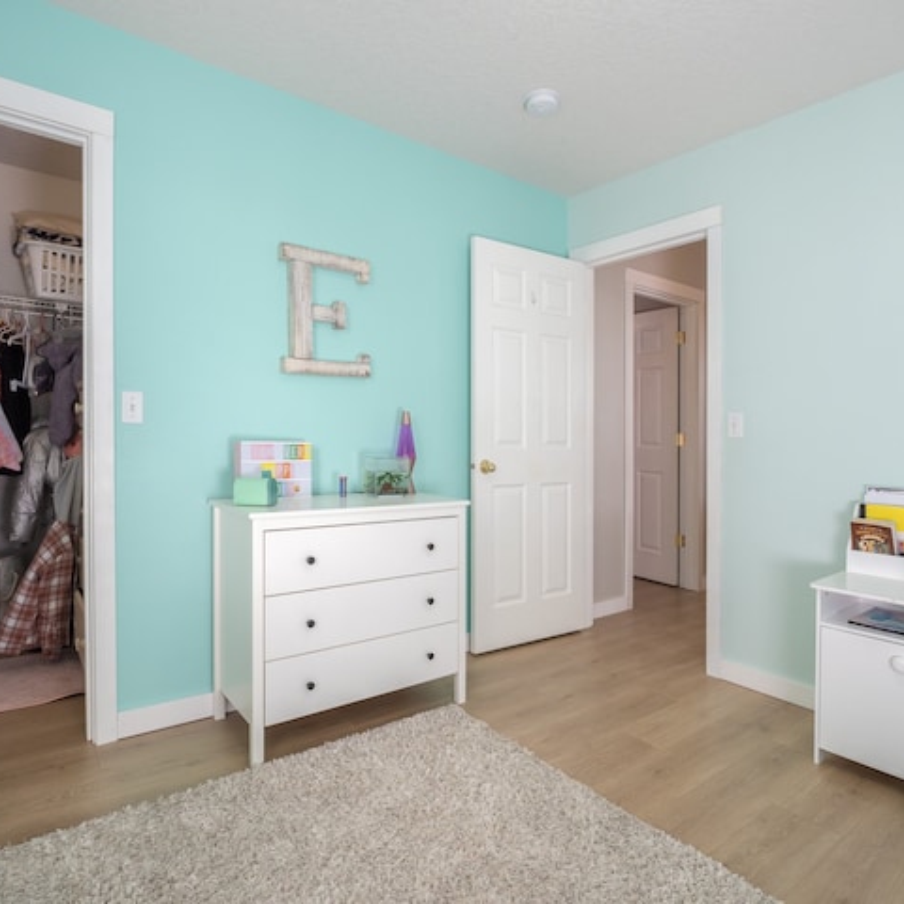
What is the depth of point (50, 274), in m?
2.96
